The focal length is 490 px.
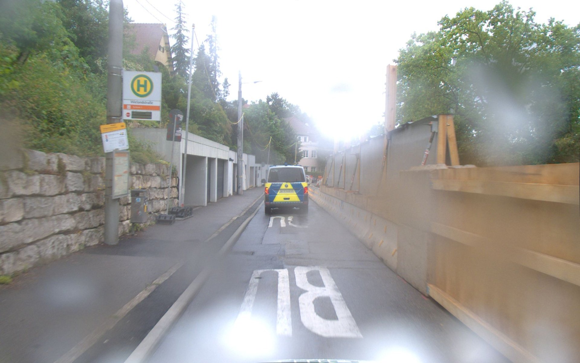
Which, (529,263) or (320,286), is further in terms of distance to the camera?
(320,286)

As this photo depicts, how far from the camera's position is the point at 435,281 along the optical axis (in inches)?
243

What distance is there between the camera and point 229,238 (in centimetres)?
1084

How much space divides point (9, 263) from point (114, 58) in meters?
4.46

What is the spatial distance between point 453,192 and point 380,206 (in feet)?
15.4

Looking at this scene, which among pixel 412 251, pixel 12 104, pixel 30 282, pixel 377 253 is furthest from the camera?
pixel 377 253

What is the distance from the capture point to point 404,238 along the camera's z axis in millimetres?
7690

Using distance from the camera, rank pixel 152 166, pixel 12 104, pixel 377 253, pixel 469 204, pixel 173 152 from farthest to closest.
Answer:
pixel 173 152 > pixel 152 166 > pixel 377 253 > pixel 12 104 > pixel 469 204

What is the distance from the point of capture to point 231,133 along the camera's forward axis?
58.1 meters

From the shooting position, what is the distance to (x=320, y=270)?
25.4 ft

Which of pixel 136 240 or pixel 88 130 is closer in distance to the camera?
pixel 136 240

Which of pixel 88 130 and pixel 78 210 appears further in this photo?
pixel 88 130

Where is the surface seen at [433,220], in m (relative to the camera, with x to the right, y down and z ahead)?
(1.80, 0.52, 6.33)

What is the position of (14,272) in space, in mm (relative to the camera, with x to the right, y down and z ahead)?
(-3679, 1173, 6393)

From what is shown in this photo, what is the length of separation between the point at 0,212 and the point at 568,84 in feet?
67.4

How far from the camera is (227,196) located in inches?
1186

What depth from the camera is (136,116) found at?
9595 millimetres

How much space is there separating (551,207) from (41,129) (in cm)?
881

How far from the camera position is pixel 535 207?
159 inches

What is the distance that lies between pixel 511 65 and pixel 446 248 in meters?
27.5

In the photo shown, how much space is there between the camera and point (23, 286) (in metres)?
5.91

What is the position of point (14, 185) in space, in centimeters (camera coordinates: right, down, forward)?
(-387, 9, 674)

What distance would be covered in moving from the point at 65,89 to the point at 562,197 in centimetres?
1069
